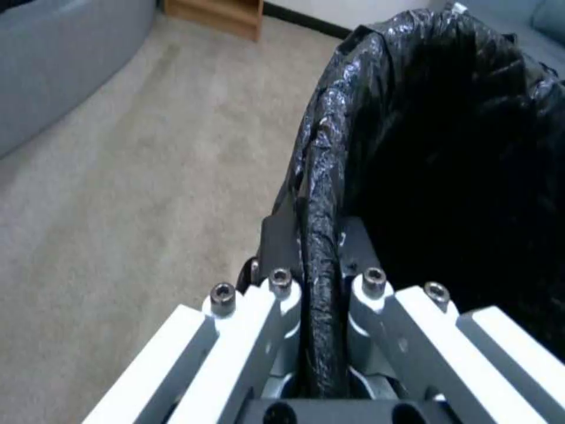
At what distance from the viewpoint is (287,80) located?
44.09 inches

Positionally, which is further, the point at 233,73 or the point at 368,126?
the point at 233,73

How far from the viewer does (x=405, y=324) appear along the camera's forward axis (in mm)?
71

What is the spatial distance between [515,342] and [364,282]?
0.118ft

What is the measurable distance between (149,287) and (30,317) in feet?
0.561

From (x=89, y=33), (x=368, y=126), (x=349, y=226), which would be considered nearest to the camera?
(x=349, y=226)

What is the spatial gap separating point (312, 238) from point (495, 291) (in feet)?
0.619

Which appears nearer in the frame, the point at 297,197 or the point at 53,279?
the point at 297,197

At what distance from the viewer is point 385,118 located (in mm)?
149

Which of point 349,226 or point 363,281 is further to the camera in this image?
point 349,226

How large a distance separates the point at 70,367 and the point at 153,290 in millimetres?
142

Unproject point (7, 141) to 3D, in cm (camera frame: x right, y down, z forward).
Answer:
(-57.3, -11.0, 59.3)

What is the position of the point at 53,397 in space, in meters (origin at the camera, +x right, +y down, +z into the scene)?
(-0.319, 0.193, 0.396)

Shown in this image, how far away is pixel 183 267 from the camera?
0.558 m

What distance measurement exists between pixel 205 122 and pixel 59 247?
44.4 centimetres

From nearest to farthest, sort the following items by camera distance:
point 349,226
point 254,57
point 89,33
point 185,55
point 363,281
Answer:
point 363,281, point 349,226, point 89,33, point 185,55, point 254,57

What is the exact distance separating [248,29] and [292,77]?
277mm

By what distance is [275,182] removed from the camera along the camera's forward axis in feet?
2.498

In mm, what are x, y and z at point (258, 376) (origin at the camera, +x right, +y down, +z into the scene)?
(-6, 31, 71)

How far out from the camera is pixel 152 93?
2.818 feet

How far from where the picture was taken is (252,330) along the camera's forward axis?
0.071m

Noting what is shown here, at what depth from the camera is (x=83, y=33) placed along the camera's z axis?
0.713 meters

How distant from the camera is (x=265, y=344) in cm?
7.4
